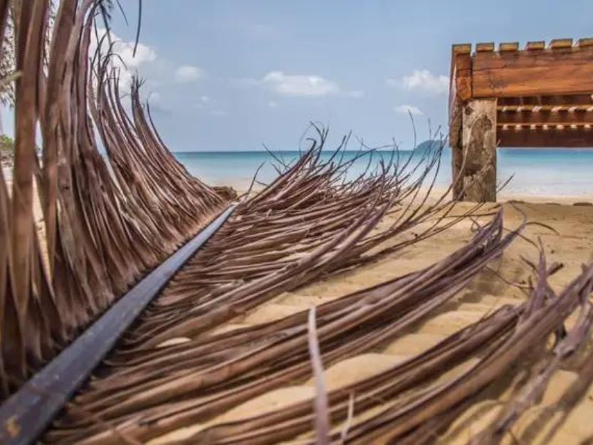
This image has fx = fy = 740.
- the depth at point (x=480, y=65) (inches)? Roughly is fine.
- roughly 71 inches
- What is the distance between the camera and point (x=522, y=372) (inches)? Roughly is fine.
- roughly 33 inches
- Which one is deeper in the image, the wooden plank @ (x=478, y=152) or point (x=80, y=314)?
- the wooden plank @ (x=478, y=152)
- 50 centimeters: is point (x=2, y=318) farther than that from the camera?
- yep
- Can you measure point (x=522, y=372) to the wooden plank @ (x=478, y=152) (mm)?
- roughly 1036 millimeters
